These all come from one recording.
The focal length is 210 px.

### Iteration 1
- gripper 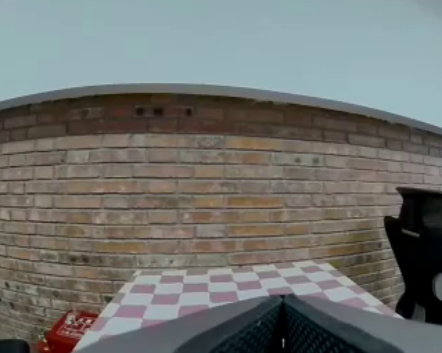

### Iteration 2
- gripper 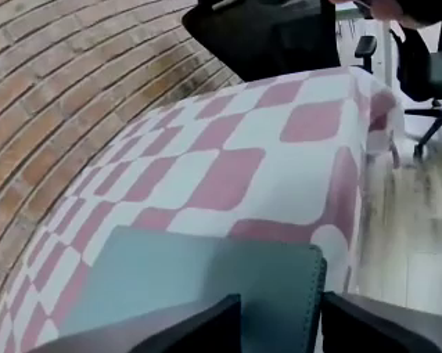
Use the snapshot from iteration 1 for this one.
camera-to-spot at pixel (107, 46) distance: 709mm
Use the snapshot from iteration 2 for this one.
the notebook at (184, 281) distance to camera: 124mm
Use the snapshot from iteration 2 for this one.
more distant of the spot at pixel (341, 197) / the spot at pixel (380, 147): the spot at pixel (380, 147)
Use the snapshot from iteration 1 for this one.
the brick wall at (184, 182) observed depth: 823mm
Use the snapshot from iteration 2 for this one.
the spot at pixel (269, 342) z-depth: 86mm
